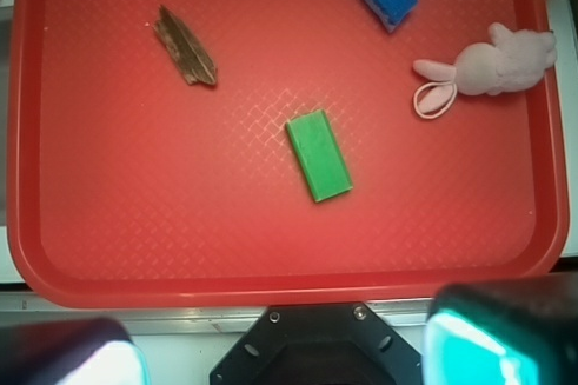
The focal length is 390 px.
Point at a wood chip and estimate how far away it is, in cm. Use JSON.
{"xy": [186, 46], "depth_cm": 27.5}
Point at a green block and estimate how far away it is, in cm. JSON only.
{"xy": [317, 156], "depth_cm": 26.7}
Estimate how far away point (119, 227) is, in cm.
27.2
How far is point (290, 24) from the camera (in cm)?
28.3
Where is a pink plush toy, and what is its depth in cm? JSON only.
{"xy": [490, 66], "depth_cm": 25.9}
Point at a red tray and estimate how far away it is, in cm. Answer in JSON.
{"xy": [166, 221], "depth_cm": 27.3}
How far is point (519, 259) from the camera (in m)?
0.273
